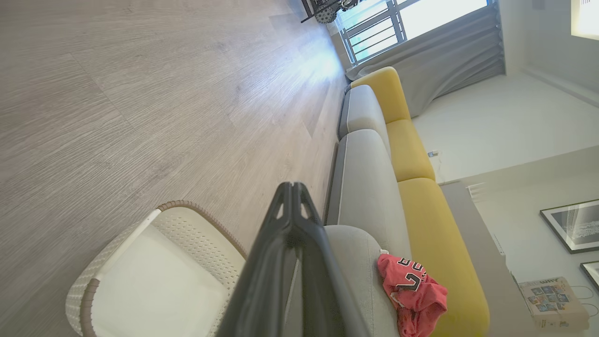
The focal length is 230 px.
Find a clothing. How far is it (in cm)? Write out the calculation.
Position in the image: (417, 294)
Endpoints: (391, 299), (437, 283)
Size in the image = √((437 − 391)² + (299 − 283)²) = 49 px
True size ≈ 12.3 cm
Distance from the camera = focal length × true size ÷ size in the image = 230 × 12.3 ÷ 49 = 57.7 cm
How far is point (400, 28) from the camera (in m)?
3.282
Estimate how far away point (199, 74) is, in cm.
74.5
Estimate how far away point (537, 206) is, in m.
1.881
